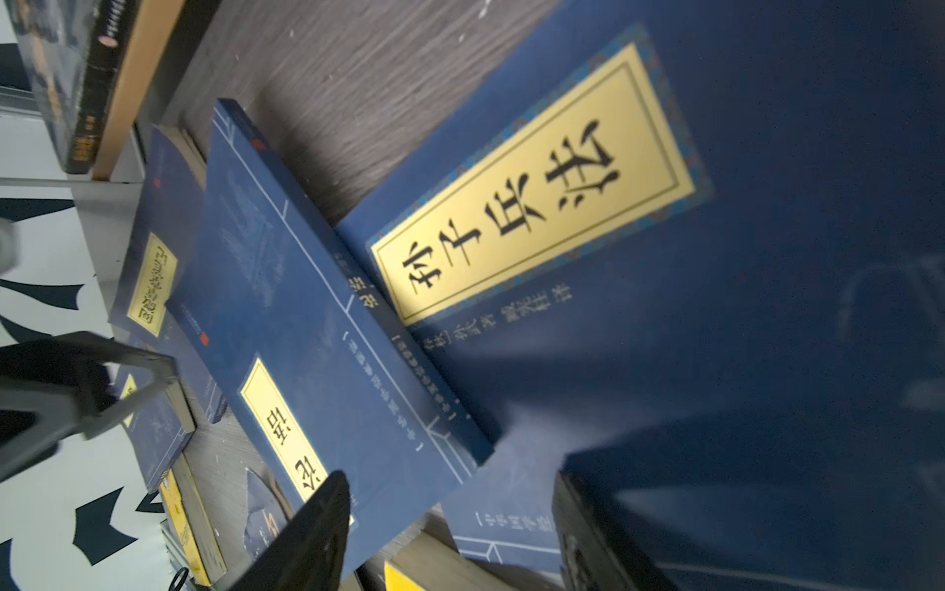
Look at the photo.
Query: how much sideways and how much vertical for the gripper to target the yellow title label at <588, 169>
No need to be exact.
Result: Shift it 32 mm to the right and 79 mm up.
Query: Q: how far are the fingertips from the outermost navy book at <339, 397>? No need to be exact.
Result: Around 65 mm, I'd say.
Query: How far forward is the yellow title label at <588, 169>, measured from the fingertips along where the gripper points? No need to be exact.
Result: About 16 mm along the axis.
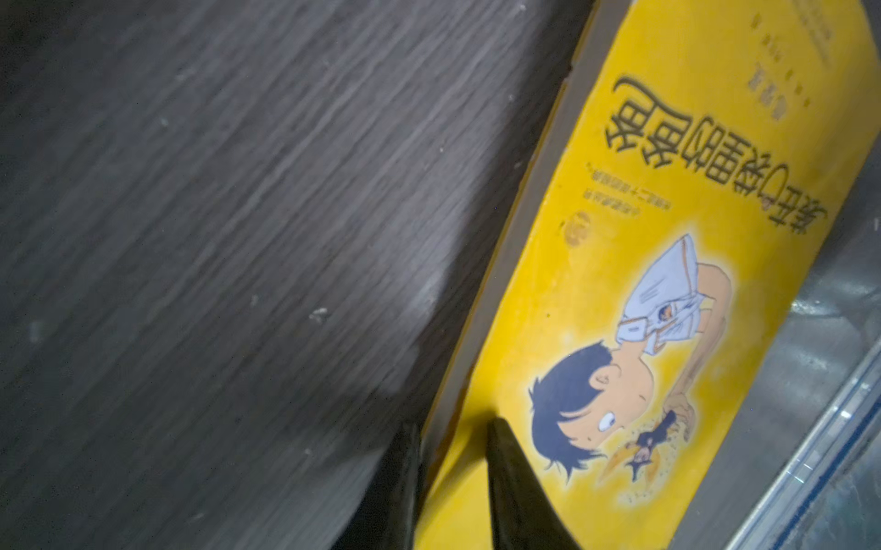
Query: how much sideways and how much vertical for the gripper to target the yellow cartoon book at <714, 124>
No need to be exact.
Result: Shift it 83 mm to the right and 81 mm up.
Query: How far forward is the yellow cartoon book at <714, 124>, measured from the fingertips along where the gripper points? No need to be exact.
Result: About 41 mm along the axis.
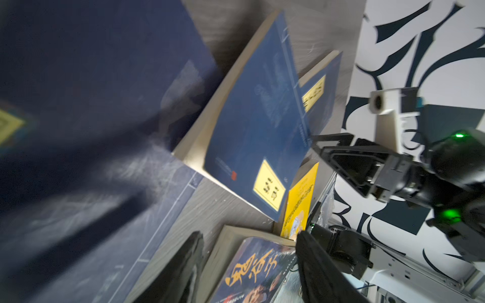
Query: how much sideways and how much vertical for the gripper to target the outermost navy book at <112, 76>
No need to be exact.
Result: Shift it 54 mm to the left and 80 mm up.
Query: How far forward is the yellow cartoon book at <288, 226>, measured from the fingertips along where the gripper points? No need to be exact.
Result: About 152 mm along the axis.
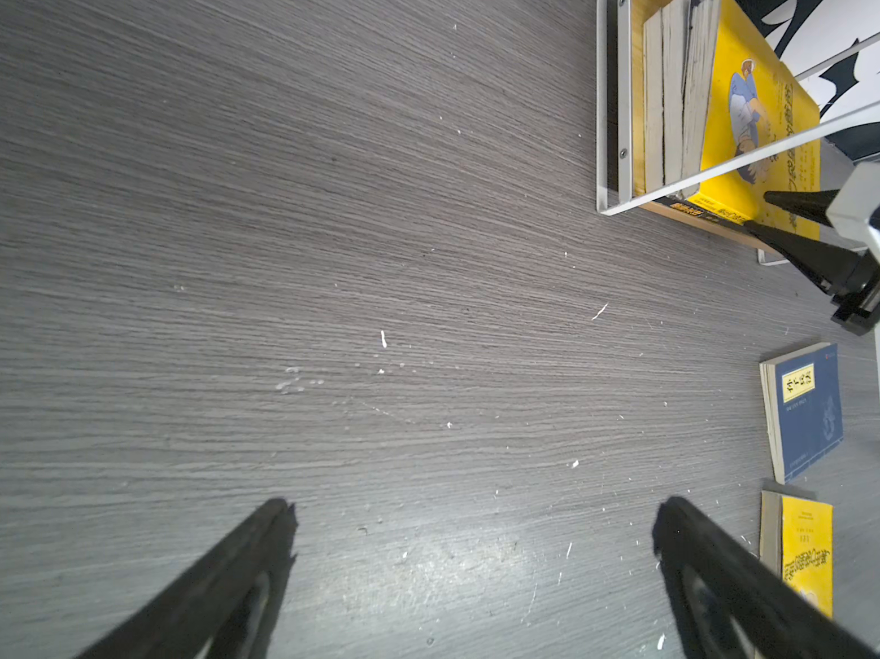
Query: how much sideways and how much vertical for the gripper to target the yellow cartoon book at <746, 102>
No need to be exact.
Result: Shift it 224 mm to the right and 88 mm up.
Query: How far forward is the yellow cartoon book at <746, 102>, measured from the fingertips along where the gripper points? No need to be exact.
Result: About 276 mm along the axis.
